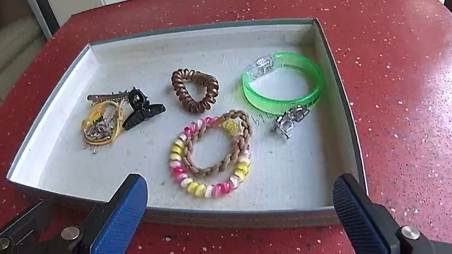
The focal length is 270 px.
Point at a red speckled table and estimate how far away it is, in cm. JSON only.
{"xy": [442, 114], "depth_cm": 20.7}
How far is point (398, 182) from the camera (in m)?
0.173
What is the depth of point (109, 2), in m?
0.942
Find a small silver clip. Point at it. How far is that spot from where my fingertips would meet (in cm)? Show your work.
Where the fingertips would meet: pixel (240, 180), depth ~ 12.9 cm
Small silver clip: pixel (290, 121), depth ~ 21.3 cm
Ahead = object depth - fingertip depth = 21.3 - 12.9 = 8.4 cm
Right of the fingertips ~ 4.0 cm
Down from the fingertips ~ -2.5 cm
Distance = sqrt(ahead**2 + right**2 + down**2) = sqrt(8.4**2 + 4.0**2 + (-2.5)**2) = 9.6 cm
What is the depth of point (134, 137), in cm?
23.1
